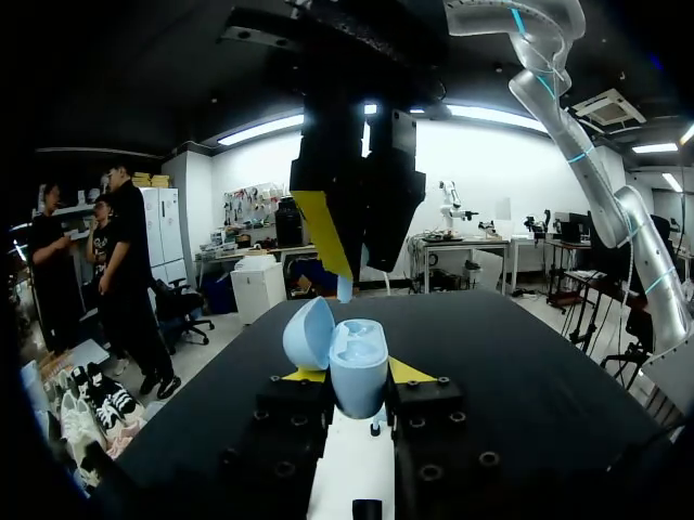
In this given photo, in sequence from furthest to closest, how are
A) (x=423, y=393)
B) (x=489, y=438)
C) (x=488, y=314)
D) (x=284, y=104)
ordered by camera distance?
(x=284, y=104), (x=488, y=314), (x=489, y=438), (x=423, y=393)

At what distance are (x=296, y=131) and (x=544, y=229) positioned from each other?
3729 millimetres

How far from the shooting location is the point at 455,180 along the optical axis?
9.179 feet

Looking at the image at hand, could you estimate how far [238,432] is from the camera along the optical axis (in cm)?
19.8

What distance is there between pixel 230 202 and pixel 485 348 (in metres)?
3.886

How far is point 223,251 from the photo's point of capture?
2.837m

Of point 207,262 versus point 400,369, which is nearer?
point 400,369

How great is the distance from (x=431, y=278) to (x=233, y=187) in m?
3.303

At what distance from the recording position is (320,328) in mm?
102

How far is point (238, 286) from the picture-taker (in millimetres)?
2102

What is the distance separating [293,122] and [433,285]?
2.767m

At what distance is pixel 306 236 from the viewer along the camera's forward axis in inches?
106.17

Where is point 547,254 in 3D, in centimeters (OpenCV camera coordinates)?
(286.0, -29.4, 270.1)

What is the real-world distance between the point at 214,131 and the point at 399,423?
13.149ft

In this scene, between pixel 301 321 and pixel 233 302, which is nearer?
pixel 301 321

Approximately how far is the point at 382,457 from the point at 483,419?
12.7cm

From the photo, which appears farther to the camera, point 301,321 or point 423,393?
point 301,321

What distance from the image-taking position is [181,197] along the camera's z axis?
100.49 inches

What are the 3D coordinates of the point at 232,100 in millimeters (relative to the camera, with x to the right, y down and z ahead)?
(-1988, -2641, 2310)

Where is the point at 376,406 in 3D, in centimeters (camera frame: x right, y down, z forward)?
(0.6, 6.1, 9.1)

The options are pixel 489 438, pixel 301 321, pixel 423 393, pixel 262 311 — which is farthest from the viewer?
pixel 262 311

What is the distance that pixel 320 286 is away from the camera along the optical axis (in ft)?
9.102

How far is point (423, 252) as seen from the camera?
2235mm
